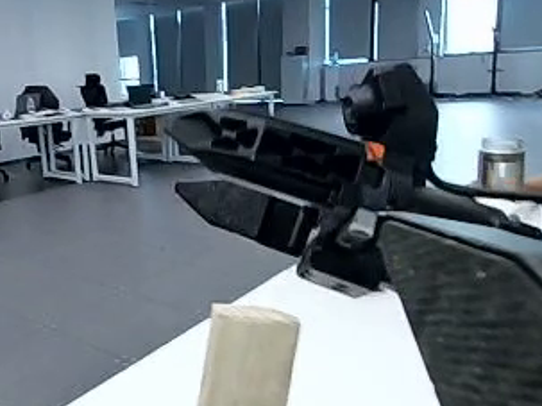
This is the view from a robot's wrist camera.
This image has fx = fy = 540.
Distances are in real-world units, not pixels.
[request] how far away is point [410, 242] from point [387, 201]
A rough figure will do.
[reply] 6 inches
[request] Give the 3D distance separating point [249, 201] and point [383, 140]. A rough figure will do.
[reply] 3 inches
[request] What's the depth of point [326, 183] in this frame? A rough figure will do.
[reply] 9 inches
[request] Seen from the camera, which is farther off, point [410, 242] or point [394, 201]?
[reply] Point [394, 201]
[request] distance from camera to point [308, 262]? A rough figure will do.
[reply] 10 inches
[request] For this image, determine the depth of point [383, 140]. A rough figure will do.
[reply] 11 inches
